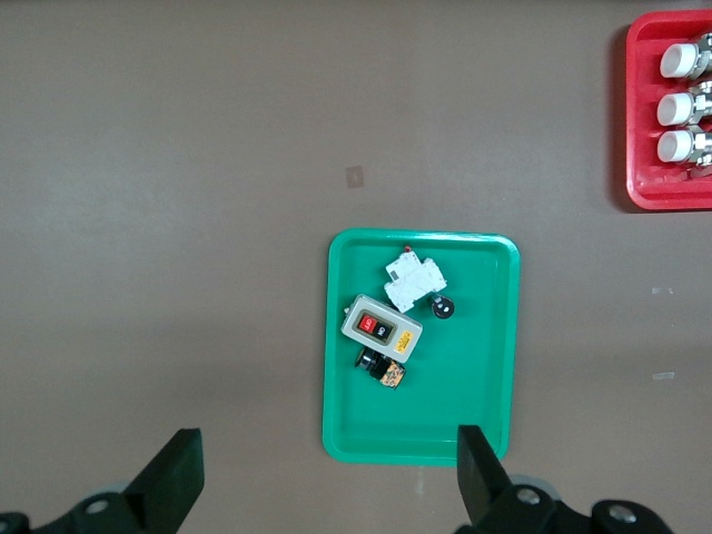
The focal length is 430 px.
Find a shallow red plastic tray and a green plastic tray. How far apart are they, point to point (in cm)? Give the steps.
Shallow red plastic tray: pixel (659, 186), depth ≈ 60.8 cm
Green plastic tray: pixel (458, 381), depth ≈ 62.7 cm
Offset across the image ≈ 39.8 cm
Depth offset = 62.7 − 60.8 = 1.9 cm
Distance = √(offset across the image² + depth offset²) = √(39.8² + 1.9²) = 39.8 cm
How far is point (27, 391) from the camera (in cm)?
62.8
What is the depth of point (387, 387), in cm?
62.7
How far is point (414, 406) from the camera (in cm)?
63.0
